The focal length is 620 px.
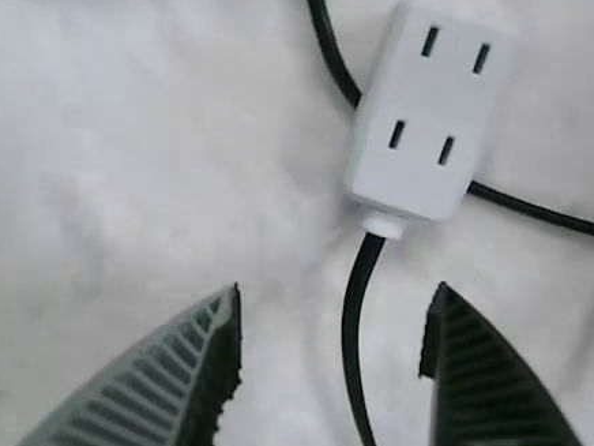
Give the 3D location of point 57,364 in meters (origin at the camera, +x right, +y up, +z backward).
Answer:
(-0.072, -0.043, -0.188)

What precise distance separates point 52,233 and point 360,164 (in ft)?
0.300

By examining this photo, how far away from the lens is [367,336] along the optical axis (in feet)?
0.572

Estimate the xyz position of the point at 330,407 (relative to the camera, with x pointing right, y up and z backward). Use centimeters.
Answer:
(0.9, -5.2, -18.2)

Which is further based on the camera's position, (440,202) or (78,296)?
(78,296)

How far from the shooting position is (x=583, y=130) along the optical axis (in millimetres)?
153

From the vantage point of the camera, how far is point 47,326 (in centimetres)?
18.5

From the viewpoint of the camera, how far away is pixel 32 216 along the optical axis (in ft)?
0.574

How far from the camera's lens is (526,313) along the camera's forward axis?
0.554 ft

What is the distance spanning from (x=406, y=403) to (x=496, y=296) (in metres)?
0.039

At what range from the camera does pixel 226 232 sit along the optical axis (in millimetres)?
170

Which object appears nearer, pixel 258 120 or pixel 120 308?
pixel 258 120

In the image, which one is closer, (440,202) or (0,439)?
(440,202)

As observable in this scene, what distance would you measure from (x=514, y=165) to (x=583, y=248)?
28 mm

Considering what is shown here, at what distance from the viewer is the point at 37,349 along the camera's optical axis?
187 mm

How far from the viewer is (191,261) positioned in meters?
0.173

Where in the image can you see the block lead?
(353,318)

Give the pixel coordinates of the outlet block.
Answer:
(421, 117)

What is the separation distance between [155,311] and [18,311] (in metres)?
0.043
